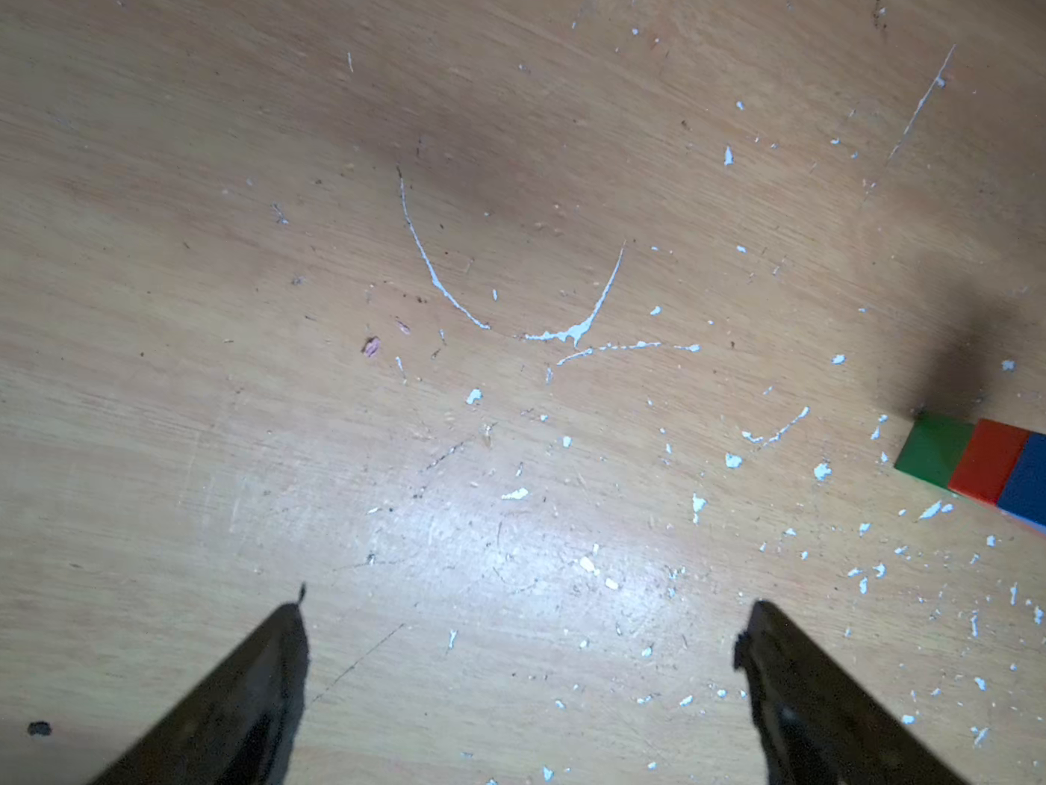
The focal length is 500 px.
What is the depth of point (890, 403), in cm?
25.4
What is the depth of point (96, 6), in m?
0.175
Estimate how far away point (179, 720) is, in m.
0.067
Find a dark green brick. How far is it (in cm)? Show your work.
Location: (938, 441)
Edges: (919, 478), (948, 417)
Apparent size = sqrt((948 - 919)^2 + (478 - 417)^2) = 68 px
Physical size: about 3.1 cm
Depth = focal length * physical size / apparent size = 500 * 3.1 / 68 = 22.8 cm
